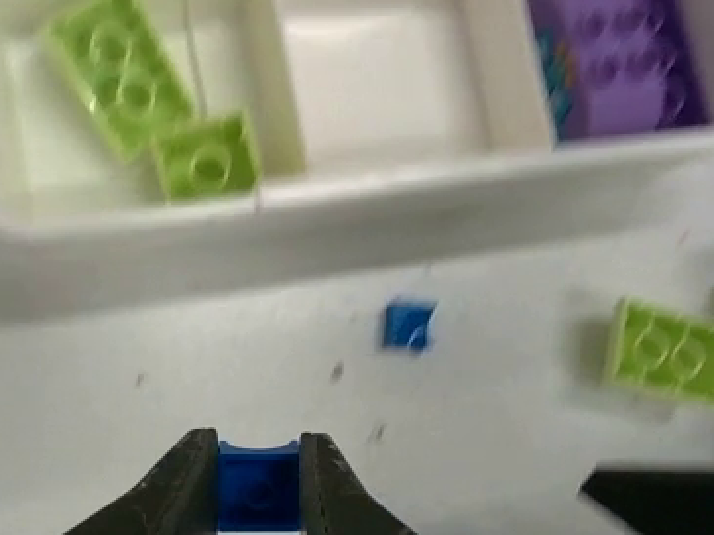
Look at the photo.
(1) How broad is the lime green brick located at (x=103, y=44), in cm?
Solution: 3.2 centimetres
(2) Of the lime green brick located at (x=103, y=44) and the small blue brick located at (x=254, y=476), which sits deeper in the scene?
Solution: the lime green brick
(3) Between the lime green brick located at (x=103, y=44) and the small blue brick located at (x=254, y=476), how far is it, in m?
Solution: 0.170 metres
